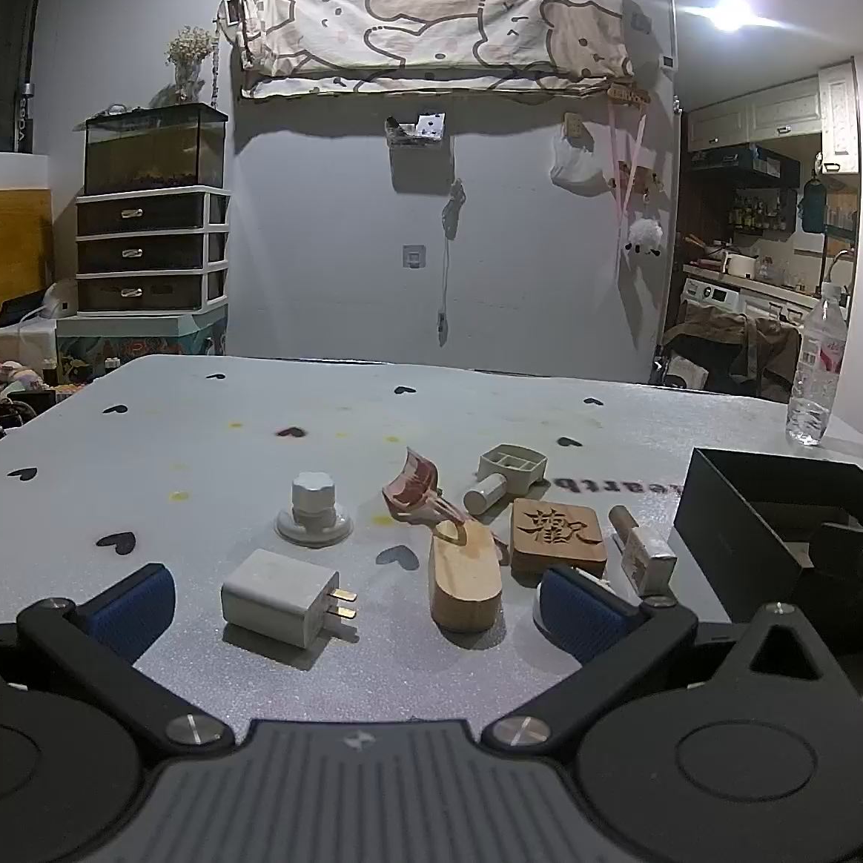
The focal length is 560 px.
Query: Hit the white adapter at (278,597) sideways toward the nearest side edge of the frame. Which way is that, left or right?
Result: left
Query: If I flick the white adapter sideways toward whichever left-or-right border of the image is farthest, does it go right or left?
Result: right
